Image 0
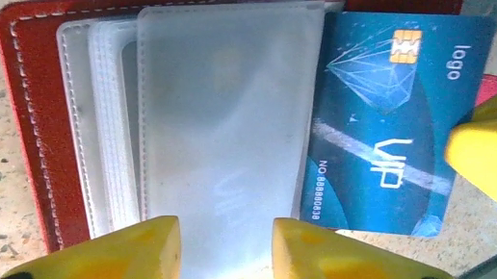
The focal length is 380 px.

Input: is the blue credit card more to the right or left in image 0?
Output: right
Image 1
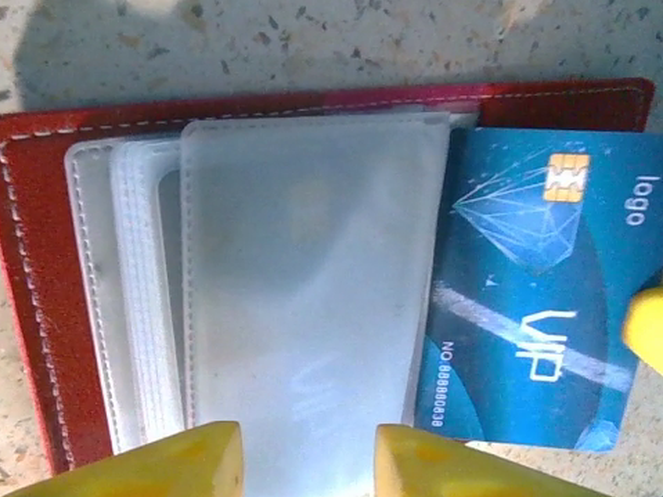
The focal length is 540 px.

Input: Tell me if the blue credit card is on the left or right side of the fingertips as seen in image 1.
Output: right
